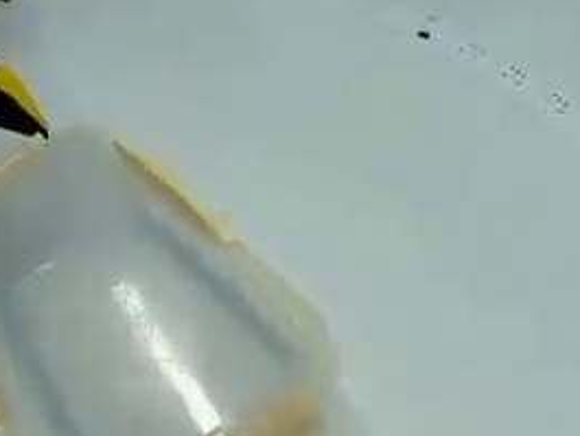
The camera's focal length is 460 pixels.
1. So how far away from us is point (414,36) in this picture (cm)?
approx. 36.5 centimeters
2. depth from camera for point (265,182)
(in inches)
approx. 10.7 inches
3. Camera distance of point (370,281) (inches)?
approx. 9.1 inches
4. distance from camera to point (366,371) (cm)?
approx. 20.2 centimeters
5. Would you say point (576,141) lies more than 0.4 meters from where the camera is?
no
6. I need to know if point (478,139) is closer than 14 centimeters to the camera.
no
